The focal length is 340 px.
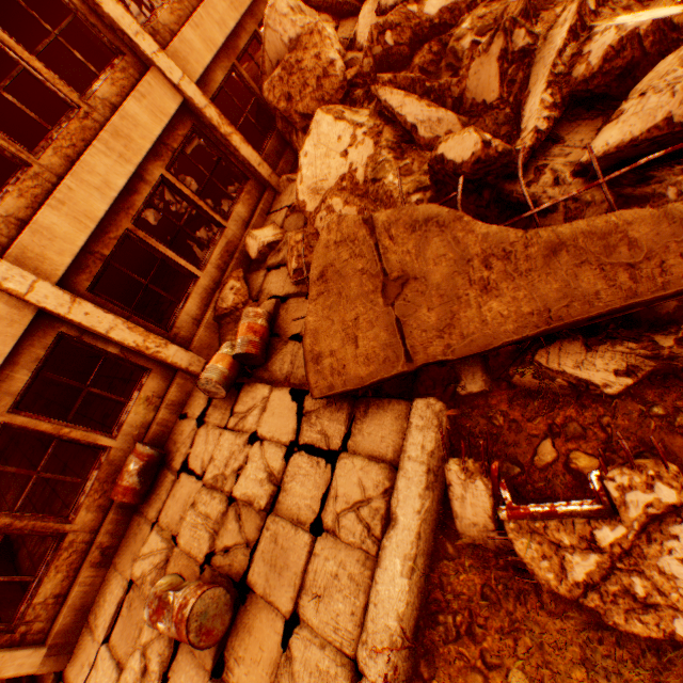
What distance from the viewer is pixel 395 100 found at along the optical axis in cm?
514

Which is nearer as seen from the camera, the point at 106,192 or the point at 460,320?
the point at 460,320

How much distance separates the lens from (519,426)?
3.25 m

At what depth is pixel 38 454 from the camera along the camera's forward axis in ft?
32.3

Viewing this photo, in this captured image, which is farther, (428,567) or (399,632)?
(428,567)

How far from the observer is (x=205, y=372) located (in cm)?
558

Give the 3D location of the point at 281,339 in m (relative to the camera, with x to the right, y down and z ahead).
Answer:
(-1.07, -0.03, 6.07)

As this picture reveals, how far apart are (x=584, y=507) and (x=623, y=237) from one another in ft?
6.69

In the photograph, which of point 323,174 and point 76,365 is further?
point 76,365

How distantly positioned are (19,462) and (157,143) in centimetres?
1068

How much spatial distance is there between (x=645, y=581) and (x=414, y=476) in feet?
5.63

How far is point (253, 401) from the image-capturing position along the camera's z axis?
5551 millimetres

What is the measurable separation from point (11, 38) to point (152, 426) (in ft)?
21.3

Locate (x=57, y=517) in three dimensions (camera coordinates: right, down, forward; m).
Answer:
(-4.57, 2.82, 5.48)

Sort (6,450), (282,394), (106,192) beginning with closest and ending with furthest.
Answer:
(282,394), (106,192), (6,450)

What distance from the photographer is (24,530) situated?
518 centimetres

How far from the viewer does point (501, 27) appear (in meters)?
3.90

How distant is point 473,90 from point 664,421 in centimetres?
452

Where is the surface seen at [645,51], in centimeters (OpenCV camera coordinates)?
(283, -270, 318)

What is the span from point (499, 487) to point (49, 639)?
7.21 meters

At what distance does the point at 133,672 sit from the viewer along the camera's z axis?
4.36 metres

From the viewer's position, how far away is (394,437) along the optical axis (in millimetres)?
3789

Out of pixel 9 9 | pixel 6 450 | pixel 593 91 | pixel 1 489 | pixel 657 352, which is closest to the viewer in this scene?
pixel 657 352
